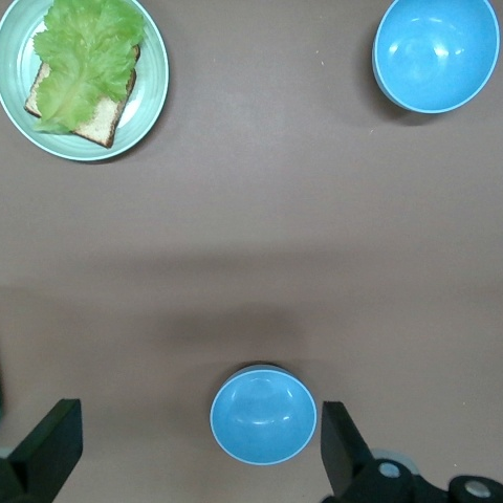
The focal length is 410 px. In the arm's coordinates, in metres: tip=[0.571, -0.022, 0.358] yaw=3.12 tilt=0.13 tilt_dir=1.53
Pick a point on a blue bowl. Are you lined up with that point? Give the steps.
Blue bowl: pixel (264, 411)
Going straight down, the gripper lands at: (222, 243)
Offset right in the picture ≈ 0.054 m
Offset up in the picture ≈ -0.232 m
Picture right, in the arm's axes = (cos(yaw), sin(yaw)) = (cos(3.12), sin(3.12)) = (-1.000, 0.022)
Picture up, in the arm's axes = (-sin(yaw), cos(yaw)) = (-0.022, -1.000)
Move = offset right * picture right + offset up * picture up = 0.054 * (-1.000, 0.022) + (-0.232) * (-0.022, -1.000) = (-0.049, 0.233) m
New position = tip + move = (0.571, -0.022) + (-0.049, 0.233) = (0.522, 0.211) m
Distance to move = sqrt((-0.049)^2 + 0.233^2) = 0.238 m
Lined up (within 0.02 m)? 0.238 >= 0.02, so no
